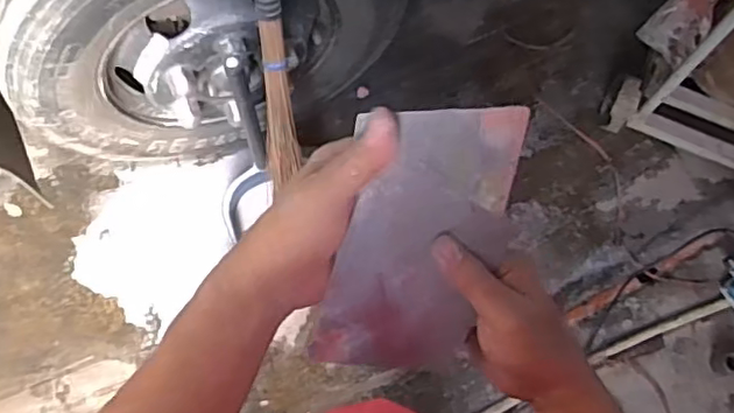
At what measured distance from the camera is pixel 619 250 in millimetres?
1710

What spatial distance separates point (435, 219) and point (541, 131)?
1537mm

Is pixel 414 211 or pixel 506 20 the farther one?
pixel 506 20

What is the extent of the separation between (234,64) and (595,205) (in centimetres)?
111.9

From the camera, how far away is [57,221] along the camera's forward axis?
63.02 inches

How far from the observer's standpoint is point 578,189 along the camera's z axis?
5.954 ft

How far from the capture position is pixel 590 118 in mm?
1836

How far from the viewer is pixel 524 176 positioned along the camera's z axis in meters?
1.770

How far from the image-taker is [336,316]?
42.3 centimetres

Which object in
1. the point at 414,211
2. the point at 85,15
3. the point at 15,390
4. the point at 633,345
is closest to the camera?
the point at 414,211

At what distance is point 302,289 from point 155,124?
115.9cm

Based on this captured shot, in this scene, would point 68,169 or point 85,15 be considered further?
point 68,169

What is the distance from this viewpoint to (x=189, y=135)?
1567 millimetres

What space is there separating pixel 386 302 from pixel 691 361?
1.508m

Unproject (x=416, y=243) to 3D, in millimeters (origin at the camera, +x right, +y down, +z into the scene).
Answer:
(31, 23, 411)

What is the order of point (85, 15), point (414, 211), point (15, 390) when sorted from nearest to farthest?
point (414, 211), point (85, 15), point (15, 390)

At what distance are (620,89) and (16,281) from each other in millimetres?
1598

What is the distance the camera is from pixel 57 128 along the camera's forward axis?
1.281 metres

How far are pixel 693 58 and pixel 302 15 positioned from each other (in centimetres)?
93.8

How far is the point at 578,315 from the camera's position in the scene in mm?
1650

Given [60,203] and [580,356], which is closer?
[580,356]

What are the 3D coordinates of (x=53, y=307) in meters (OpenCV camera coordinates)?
(-0.732, 0.235, 1.540)

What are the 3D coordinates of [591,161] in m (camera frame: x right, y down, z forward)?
(0.601, -0.120, 1.771)
